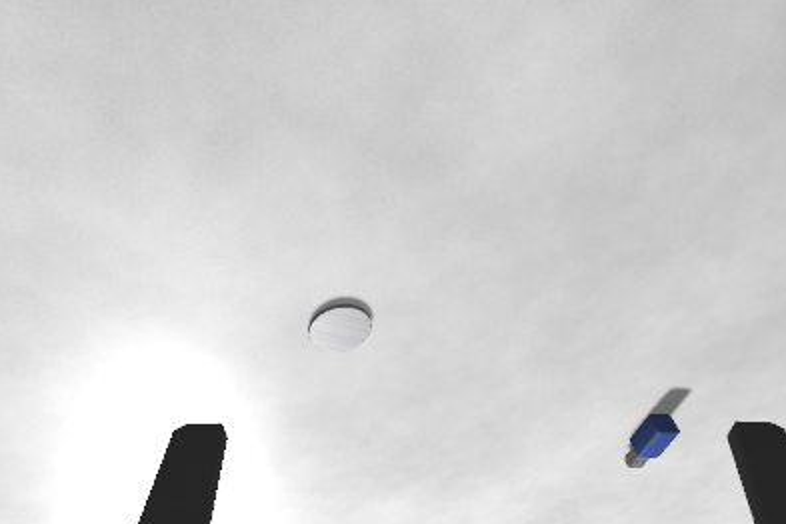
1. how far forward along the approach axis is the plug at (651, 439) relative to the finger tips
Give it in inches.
4.8 in
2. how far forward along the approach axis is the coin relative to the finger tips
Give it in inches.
4.1 in
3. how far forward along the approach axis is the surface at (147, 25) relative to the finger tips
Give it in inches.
4.2 in
